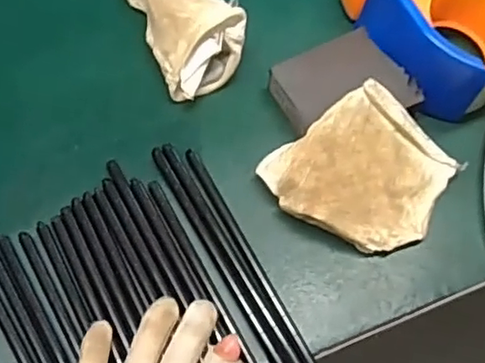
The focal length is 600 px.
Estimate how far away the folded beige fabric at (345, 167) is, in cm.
38.6
